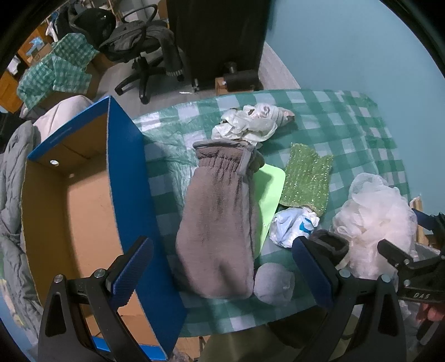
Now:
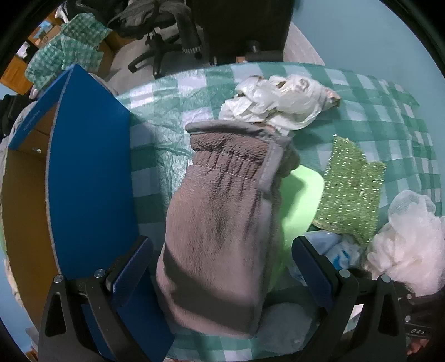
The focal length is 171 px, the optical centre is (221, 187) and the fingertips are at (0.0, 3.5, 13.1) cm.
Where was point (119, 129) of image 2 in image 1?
[136, 147]
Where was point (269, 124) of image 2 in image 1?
[244, 139]
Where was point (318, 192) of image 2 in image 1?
[281, 181]
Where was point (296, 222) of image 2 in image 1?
[268, 202]
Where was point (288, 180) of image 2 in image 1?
[259, 175]
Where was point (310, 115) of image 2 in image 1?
[270, 131]
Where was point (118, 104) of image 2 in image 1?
[135, 127]
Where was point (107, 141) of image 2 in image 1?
[132, 155]
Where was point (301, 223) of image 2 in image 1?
[271, 202]
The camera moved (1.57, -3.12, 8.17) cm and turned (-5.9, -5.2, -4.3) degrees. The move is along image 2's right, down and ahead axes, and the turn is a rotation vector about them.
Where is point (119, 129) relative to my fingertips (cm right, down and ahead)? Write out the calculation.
In image 1: (136, 147)
Lens distortion: too large to triangulate
Depth by eye ≈ 17.4 cm
Right of the camera ≈ -12.6 cm
Down from the camera ≈ -7.1 cm
Offset = (right, down, depth) - fingertips = (-12.6, -7.1, 17.4) - (0.0, 3.5, 13.1) = (-12.6, -10.6, 4.3) cm
If I closed now, would that point be between the fingertips? no
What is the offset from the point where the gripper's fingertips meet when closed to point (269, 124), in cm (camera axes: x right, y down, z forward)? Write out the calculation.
In image 1: (244, 139)
Lens distortion: small
With the camera's turn undone = (244, 139) rotated by (5.9, 5.2, 4.3) degrees = (266, 121)
Shift in x = 266 - 269 = -3 px, too small to triangulate
Depth by eye ≈ 14.3 cm
Right of the camera ≈ 4.4 cm
Down from the camera ≈ -5.7 cm
Offset = (right, down, depth) - fingertips = (4.4, -5.7, 14.3) - (0.0, 3.5, 13.1) = (4.4, -9.2, 1.2) cm
If I closed now, would that point be between the fingertips? no
